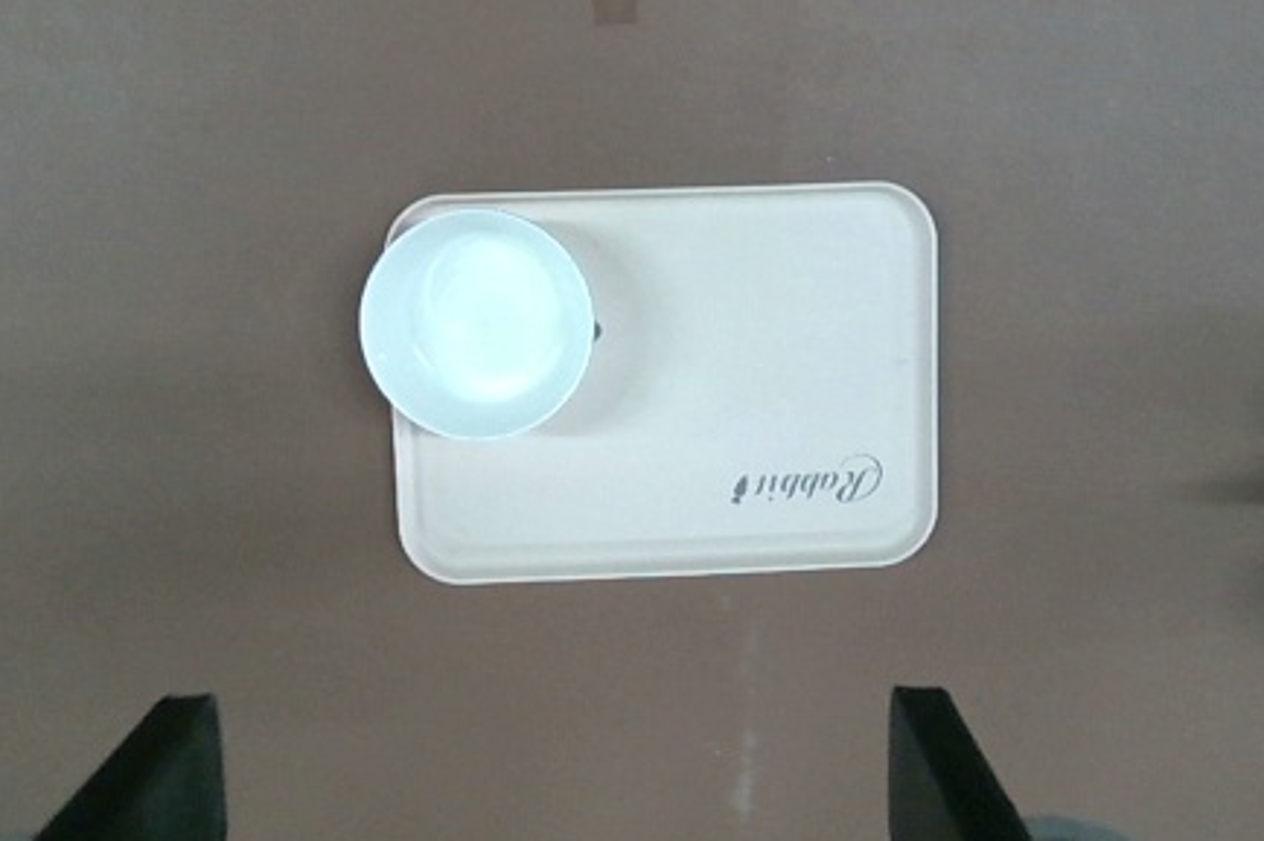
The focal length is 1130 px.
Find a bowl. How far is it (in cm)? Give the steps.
Position in the image: (479, 324)
Edges: (362, 324), (592, 324)
Size in pixels = 592 − 362 = 230 px
Real size ≈ 11.9 cm
Depth = focal length × real size / size in pixels = 1130 × 11.9 / 230 = 58.5 cm
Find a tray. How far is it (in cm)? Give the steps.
Position in the image: (744, 432)
Edges: (660, 189), (672, 573)
Size in pixels = √((672 − 660)² + (573 − 189)²) = 384 px
Real size ≈ 22.0 cm
Depth = focal length × real size / size in pixels = 1130 × 22.0 / 384 = 64.7 cm
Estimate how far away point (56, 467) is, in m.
0.630
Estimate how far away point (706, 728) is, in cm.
65.9
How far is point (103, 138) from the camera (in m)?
0.615
